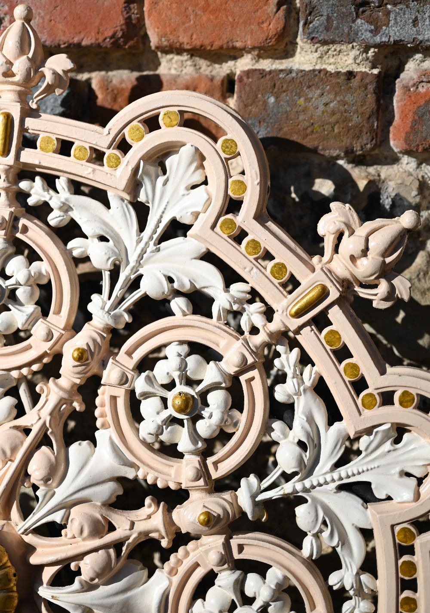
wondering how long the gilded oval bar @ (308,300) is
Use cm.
6 cm
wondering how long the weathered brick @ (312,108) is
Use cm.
21 cm
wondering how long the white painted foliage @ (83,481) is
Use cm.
17 cm
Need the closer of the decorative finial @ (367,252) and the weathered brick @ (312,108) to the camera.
the decorative finial
